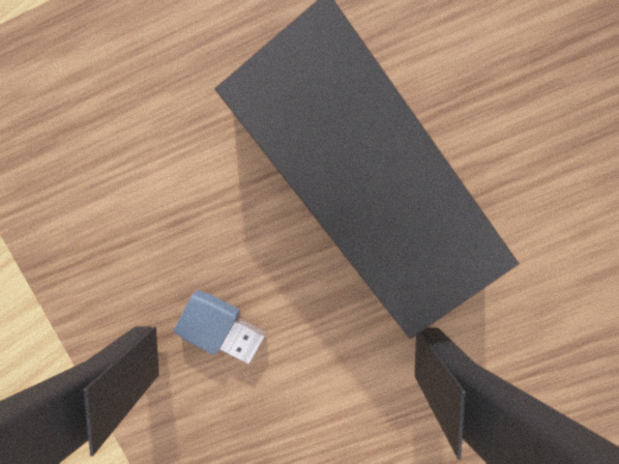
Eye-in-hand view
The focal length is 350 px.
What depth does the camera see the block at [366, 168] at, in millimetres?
98 mm

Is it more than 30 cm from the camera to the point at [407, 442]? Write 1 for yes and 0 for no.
0

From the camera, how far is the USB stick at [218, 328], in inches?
4.8 in

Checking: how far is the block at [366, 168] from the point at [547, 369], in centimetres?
10.6 cm

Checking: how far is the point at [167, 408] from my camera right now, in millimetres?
137 mm

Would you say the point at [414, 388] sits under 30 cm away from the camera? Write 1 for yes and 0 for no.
1

